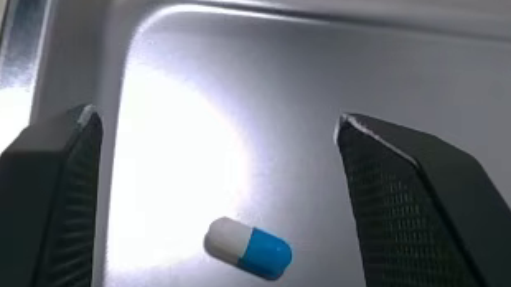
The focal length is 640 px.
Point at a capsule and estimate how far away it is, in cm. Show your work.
Pixel: (234, 243)
Endpoints: (207, 231), (287, 264)
Apparent size = sqrt((287 - 207)^2 + (264 - 231)^2) = 87 px
True size ≈ 2.1 cm
Distance from the camera = focal length * true size / apparent size = 640 * 2.1 / 87 = 15.4 cm
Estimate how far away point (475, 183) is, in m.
0.072
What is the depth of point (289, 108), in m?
0.188
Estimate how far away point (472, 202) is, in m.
0.070
